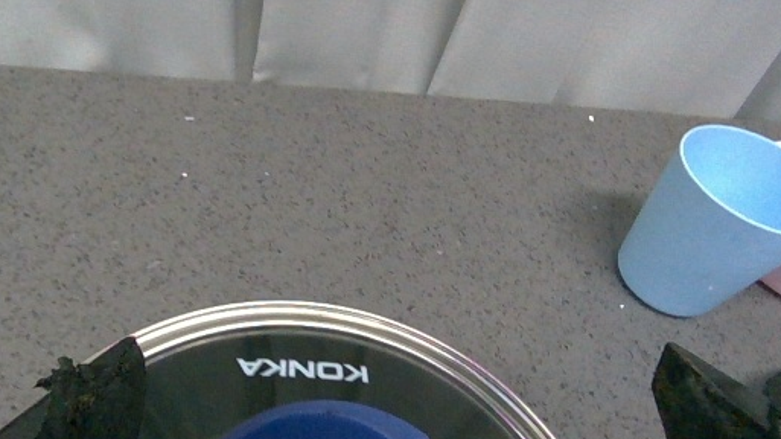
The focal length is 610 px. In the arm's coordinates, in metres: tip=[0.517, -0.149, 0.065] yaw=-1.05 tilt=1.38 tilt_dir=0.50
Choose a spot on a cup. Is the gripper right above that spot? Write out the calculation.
Cup: pixel (701, 235)
Going straight down, the gripper lands at: (388, 394)
Error right in the picture ≈ 0.177 m
Error up in the picture ≈ 0.159 m
Picture right, in the arm's axes = (cos(yaw), sin(yaw)) = (cos(-1.05), sin(-1.05)) = (0.498, -0.867)
Picture up, in the arm's axes = (-sin(yaw), cos(yaw)) = (0.867, 0.498)
Move = error right · picture right + error up · picture up = 0.177 · (0.498, -0.867) + 0.159 · (0.867, 0.498) = (0.226, -0.074) m
New position = tip + move = (0.517, -0.149) + (0.226, -0.074) = (0.743, -0.223) m
Distance to move = √(0.226² + (-0.074)²) = 0.238 m
Lined up (within 0.02 m)? 0.238 ≥ 0.02, so no
